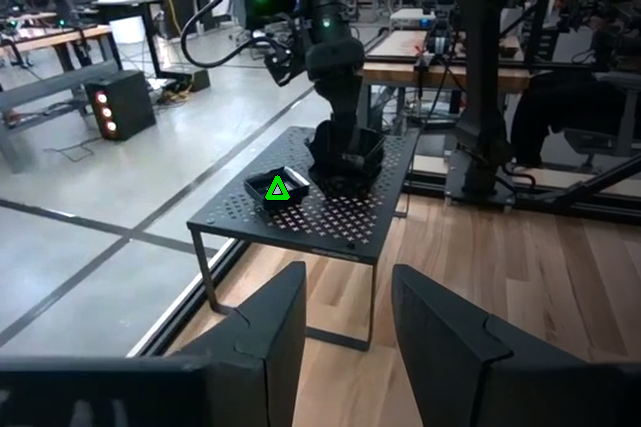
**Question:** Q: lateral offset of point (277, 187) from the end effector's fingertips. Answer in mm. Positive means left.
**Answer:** 65

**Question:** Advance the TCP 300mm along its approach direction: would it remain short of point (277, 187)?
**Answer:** yes

